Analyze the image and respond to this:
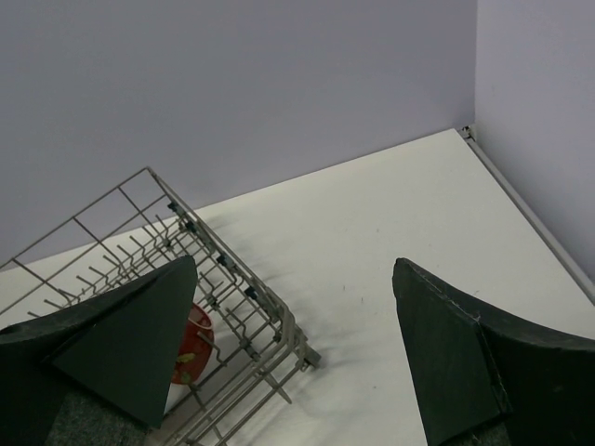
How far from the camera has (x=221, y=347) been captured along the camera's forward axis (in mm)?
532

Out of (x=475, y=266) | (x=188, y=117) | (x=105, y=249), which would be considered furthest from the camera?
(x=105, y=249)

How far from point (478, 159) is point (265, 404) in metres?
0.53

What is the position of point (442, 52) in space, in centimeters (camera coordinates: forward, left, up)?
(62.5, -23.6, 29.1)

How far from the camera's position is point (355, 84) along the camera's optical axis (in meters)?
0.65

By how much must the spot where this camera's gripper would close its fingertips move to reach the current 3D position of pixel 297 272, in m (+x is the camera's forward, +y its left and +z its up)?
(0.448, 0.008, -0.066)

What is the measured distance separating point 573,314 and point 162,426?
52.8 centimetres

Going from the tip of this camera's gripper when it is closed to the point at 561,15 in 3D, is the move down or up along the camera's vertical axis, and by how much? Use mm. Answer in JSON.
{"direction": "up", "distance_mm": 254}

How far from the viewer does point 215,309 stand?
56.7 cm

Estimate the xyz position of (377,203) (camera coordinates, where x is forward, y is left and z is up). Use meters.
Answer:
(0.650, -0.129, 0.032)

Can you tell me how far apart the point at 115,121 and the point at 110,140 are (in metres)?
0.04

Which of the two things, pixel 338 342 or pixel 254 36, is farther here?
pixel 254 36

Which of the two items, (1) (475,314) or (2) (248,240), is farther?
(2) (248,240)

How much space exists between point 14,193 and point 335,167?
2.076 ft

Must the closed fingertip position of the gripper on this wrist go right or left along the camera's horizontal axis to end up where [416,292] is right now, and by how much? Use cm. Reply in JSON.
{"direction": "right", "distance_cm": 4.0}

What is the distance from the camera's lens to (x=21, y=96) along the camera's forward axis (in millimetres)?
585

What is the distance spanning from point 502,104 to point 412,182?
0.626 feet

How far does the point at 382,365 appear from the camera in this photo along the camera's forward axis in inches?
18.01

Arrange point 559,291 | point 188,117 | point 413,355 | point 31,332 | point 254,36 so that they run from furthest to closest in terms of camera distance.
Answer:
1. point 188,117
2. point 254,36
3. point 559,291
4. point 413,355
5. point 31,332

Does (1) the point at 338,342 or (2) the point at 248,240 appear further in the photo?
(2) the point at 248,240

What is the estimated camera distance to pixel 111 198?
0.74 metres

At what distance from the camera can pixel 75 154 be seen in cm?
66.6

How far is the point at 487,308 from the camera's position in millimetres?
91

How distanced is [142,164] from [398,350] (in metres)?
0.56

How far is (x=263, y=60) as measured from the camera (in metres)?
0.60

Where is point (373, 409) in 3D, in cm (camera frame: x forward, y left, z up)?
(42.7, -8.0, -22.2)

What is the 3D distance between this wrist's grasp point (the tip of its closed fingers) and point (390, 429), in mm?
352
